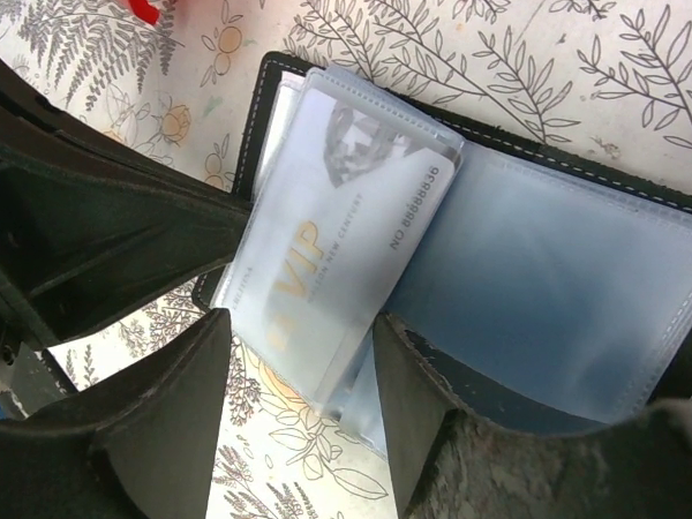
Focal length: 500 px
In the actual world, point x=73, y=347 is how far from point x=102, y=403? I need it in inches. No need to be exact. Leave out the unit. 9
Given point x=102, y=403 and point x=100, y=53, return the one farther from the camera. point x=100, y=53
For this image, determine the depth of point x=73, y=347. I need it in inches. No need to be exact. Leave out the unit. 10
What's the depth to point x=656, y=200? I need it in inches. No need to be exact. Leave out the unit. 5
